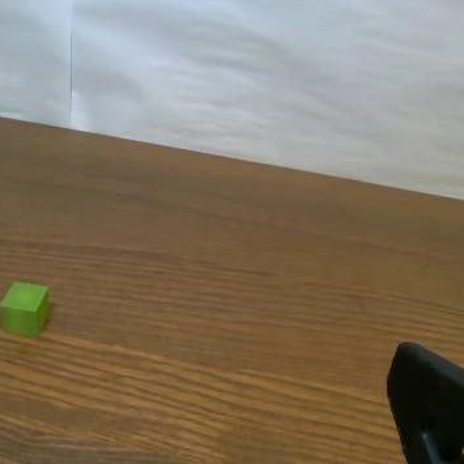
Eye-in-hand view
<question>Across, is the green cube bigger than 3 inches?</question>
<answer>no</answer>
